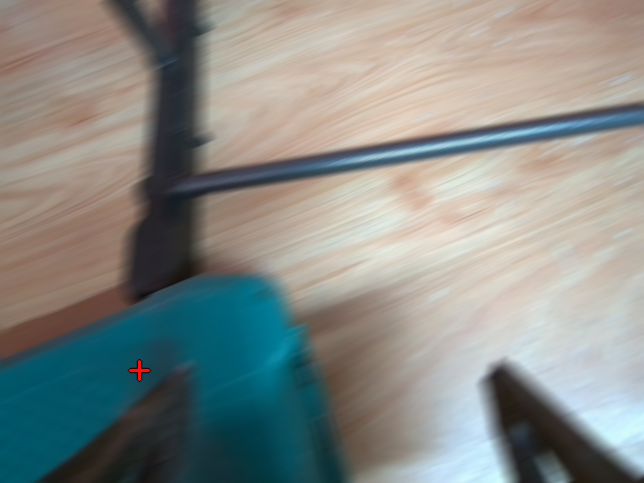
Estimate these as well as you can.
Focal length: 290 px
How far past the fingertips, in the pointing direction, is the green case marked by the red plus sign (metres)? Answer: 0.011 m
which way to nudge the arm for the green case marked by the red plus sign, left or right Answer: left
